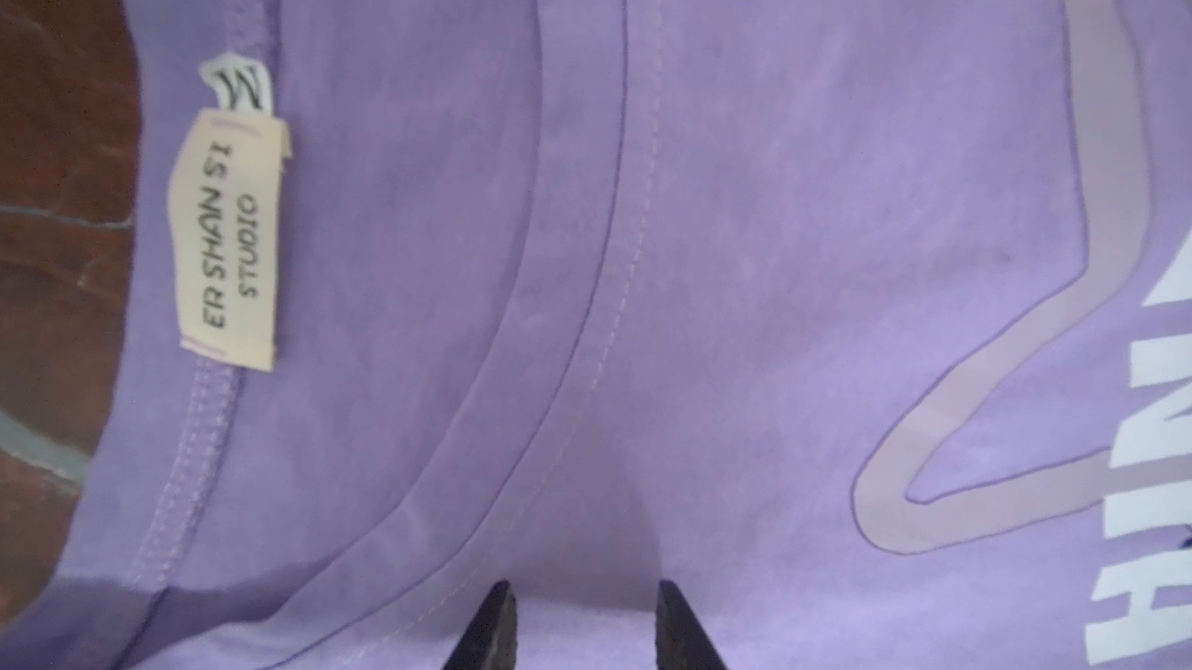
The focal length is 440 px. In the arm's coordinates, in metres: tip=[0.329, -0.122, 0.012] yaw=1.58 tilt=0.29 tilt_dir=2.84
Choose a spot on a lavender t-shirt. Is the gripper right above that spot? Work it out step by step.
Lavender t-shirt: at (751, 270)
Going straight down, the gripper lands at: (577, 595)
Offset right in the picture: about 0.034 m
Offset up in the picture: about 0.066 m
Picture right, in the arm's axes = (cos(yaw), sin(yaw)) = (cos(1.58), sin(1.58)) = (-0.009, 1.000)
Picture up, in the arm's axes = (-sin(yaw), cos(yaw)) = (-1.000, -0.009)
Move = offset right * picture right + offset up * picture up = 0.034 * (-0.009, 1.000) + 0.066 * (-1.000, -0.009) = (-0.066, 0.033) m
Target = tip + move = (0.329, -0.122) + (-0.066, 0.033) = (0.263, -0.089) m
Length of the move = sqrt((-0.066)^2 + 0.033^2) = 0.074 m
Lined up (within 0.02 m)? 0.074 >= 0.02, so no
